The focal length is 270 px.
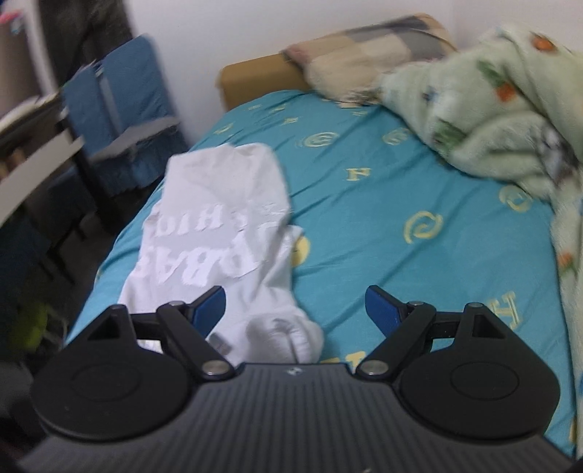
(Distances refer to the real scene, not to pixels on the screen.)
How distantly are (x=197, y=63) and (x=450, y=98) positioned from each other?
1192mm

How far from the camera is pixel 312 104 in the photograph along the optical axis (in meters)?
0.836

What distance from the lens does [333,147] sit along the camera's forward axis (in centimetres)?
56.3

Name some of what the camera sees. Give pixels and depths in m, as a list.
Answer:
- patterned pillow (364, 62): 0.804 m
- sheet (364, 225): 0.366 m
- wooden headboard (255, 80): 1.012 m
- green fleece blanket (509, 120): 0.314 m
- blue-covered chair (120, 120): 1.220 m

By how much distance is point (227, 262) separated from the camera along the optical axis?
1.020ft

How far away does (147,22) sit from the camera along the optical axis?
0.931 m

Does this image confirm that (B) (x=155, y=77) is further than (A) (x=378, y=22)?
Yes

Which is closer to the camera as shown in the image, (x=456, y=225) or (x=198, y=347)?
(x=198, y=347)

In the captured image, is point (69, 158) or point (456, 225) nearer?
point (456, 225)

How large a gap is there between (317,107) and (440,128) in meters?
0.487

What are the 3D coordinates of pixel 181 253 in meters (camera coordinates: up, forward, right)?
(-0.037, 0.337, -0.154)

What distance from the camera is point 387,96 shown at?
0.637 meters

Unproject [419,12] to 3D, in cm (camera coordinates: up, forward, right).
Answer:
(97.1, 84.4, 55.5)

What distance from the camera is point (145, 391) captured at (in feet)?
0.142

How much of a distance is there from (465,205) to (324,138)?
0.360 metres

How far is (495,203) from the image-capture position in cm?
34.4

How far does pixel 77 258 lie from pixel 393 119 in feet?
5.641

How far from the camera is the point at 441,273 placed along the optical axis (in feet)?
0.940
